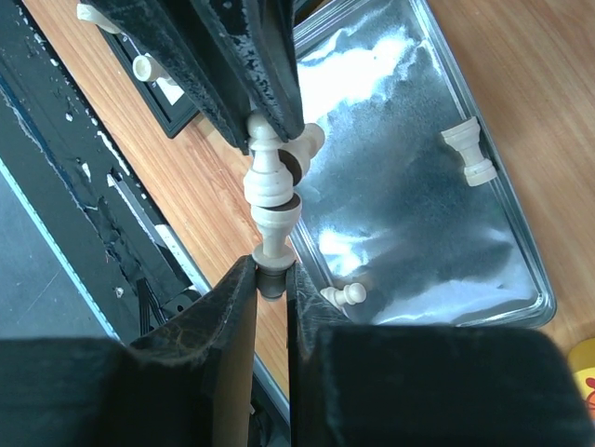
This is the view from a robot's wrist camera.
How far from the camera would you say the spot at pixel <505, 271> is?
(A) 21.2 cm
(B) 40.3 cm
A

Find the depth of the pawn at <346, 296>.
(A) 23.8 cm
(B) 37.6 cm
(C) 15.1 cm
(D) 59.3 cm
A

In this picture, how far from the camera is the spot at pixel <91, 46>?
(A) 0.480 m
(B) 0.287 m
B

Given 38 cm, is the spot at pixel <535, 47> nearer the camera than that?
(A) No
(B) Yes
B

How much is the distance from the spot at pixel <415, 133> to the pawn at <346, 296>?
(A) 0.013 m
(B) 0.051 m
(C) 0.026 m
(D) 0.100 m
D

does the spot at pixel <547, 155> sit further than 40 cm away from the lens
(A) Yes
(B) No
B

